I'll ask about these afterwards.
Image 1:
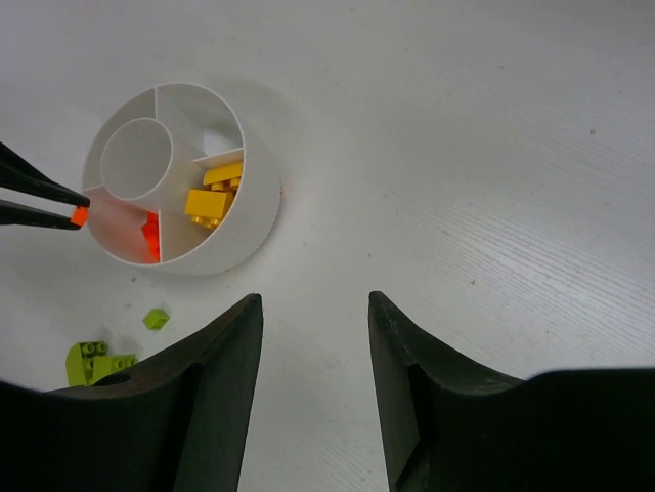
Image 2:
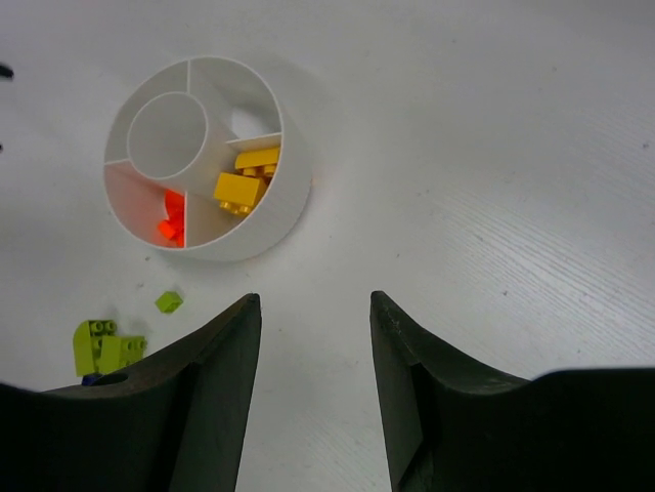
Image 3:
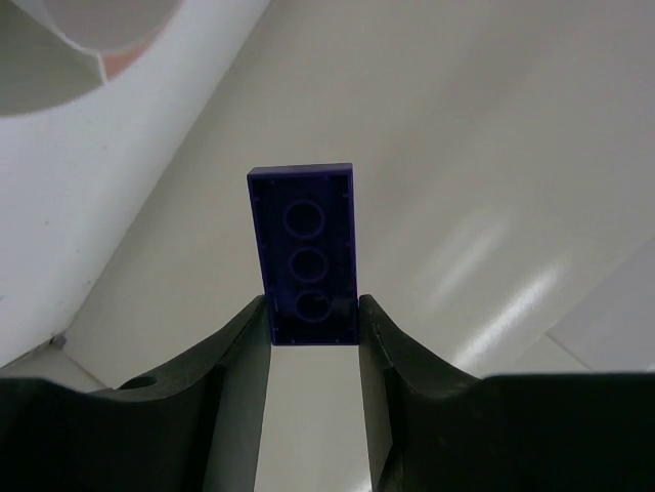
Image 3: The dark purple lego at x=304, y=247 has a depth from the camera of 12.7 cm.
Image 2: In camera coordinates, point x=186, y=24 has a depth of 42.1 cm.
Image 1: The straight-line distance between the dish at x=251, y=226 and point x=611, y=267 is 26.8 cm.
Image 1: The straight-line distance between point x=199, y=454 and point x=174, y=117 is 30.8 cm.
